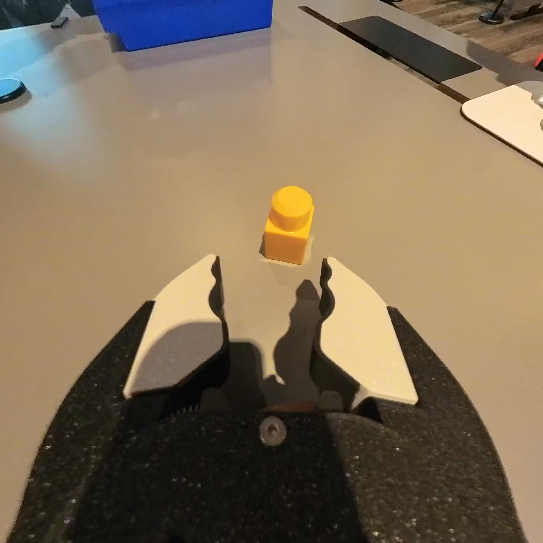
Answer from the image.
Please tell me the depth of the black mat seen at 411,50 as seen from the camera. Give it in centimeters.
Around 38.3 cm.
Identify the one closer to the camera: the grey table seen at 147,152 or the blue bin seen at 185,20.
The grey table is closest.
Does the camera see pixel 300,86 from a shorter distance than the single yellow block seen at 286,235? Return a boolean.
false
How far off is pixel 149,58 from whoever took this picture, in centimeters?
About 37.3 cm.
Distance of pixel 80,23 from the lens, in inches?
The depth is 17.5 in.
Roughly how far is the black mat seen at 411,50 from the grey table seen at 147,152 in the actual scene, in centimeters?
That's roughly 46.2 cm.
